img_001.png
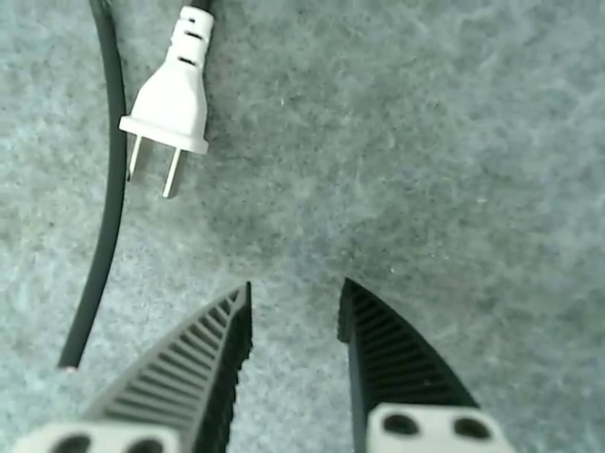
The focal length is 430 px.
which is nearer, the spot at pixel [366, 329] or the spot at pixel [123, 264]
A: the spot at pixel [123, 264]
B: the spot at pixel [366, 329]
B
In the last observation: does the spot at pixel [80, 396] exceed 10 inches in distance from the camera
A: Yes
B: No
B
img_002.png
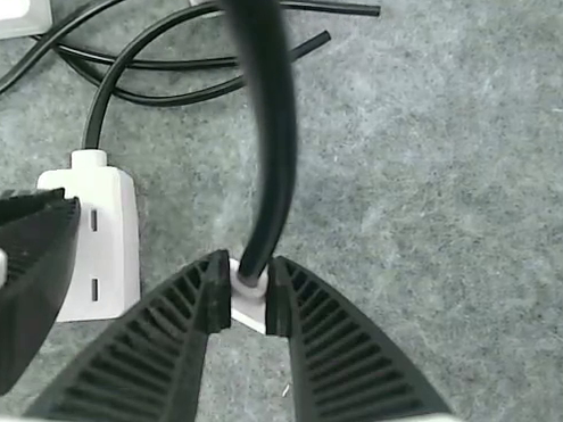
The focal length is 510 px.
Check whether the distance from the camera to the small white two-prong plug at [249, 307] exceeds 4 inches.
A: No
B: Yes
B
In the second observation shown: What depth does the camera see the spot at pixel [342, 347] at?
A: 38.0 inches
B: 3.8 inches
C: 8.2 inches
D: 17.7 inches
B
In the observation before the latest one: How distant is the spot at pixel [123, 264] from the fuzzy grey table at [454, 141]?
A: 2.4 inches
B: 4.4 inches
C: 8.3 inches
B
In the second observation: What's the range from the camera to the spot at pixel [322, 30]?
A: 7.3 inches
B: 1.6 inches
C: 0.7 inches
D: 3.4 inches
A
